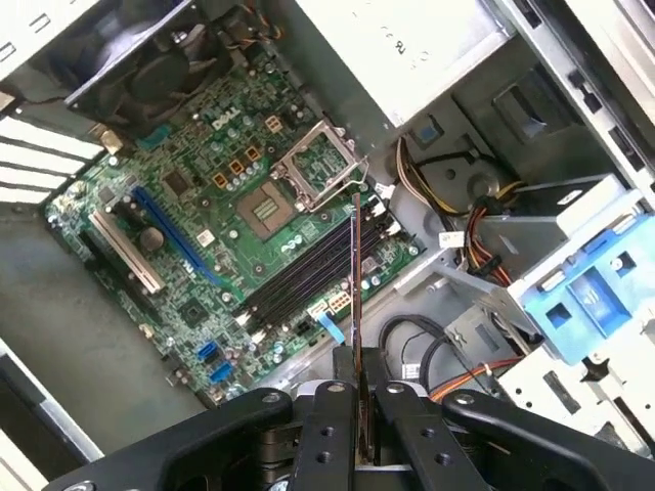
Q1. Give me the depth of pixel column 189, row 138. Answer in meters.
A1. ~0.35 m

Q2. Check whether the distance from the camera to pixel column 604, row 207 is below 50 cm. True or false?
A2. true

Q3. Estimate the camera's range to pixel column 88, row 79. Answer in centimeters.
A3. ~22 cm

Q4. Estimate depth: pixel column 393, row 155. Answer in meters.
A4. ~0.37 m

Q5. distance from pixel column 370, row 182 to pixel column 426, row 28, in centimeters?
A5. ~16 cm

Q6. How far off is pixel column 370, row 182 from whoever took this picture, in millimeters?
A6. ~365 mm

